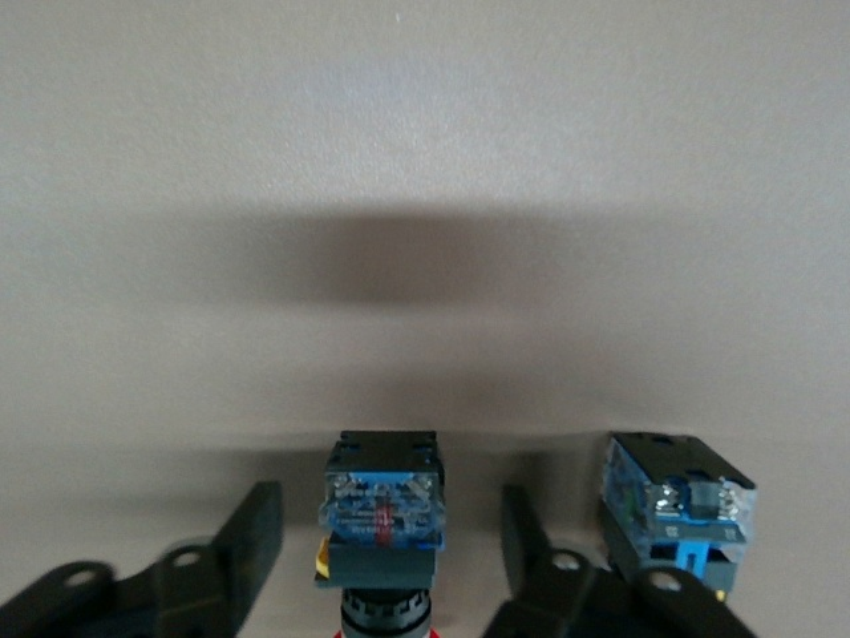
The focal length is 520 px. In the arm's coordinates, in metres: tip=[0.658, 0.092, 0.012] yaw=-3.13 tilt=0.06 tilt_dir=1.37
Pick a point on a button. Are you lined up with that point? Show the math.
Button: pixel (384, 512)
Spot straight below the gripper: (394, 508)
Error right in the image ≈ -0.002 m
Error up in the image ≈ 0.007 m
Image right, in the arm's axes = (cos(yaw), sin(yaw)) = (cos(-3.13), sin(-3.13)) = (-1.000, -0.012)
Image up, in the arm's axes = (-sin(yaw), cos(yaw)) = (0.012, -1.000)
Move = error right × image right + error up × image up = -0.002 × (-1.000, -0.012) + 0.007 × (0.012, -1.000) = (0.002, -0.007) m
Goal = tip + move = (0.658, 0.092) + (0.002, -0.007) = (0.660, 0.085) m
Distance to move = √(0.002² + (-0.007)²) = 0.007 m
Lined up (within 0.02 m)? 0.007 < 0.02, so yes
